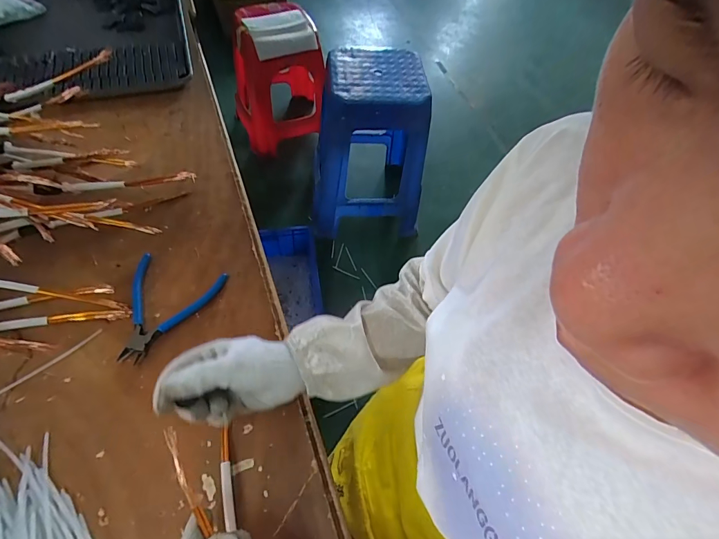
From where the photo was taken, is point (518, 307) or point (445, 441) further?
point (445, 441)

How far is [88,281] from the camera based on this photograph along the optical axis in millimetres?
504

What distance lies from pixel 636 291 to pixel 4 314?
0.615m

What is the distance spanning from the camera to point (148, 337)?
458 millimetres

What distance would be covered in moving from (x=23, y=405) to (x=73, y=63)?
1.953ft

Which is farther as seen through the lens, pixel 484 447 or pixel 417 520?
pixel 417 520

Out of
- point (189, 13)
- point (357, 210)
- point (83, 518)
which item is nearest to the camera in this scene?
point (83, 518)

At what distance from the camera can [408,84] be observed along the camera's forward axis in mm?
1193

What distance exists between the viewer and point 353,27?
2.513m

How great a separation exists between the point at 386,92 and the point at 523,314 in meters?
1.046

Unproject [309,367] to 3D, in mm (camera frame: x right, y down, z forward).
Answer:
(-50, 99, 388)

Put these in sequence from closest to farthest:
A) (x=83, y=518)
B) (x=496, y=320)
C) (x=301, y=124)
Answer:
(x=496, y=320)
(x=83, y=518)
(x=301, y=124)

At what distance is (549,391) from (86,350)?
0.488m

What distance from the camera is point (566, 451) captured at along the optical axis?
0.218 m

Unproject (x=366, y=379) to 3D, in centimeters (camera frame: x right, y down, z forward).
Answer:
(0.8, 11.8, 41.6)

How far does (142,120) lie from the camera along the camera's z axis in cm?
66.3

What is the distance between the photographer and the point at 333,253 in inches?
56.56

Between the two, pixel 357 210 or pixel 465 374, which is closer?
pixel 465 374

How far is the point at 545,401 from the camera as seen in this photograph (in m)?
0.239

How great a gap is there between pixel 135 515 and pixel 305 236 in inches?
42.38

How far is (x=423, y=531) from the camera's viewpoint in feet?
1.466

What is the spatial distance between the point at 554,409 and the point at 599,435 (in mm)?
26

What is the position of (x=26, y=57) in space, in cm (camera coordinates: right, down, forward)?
(-61.8, -39.4, 72.0)
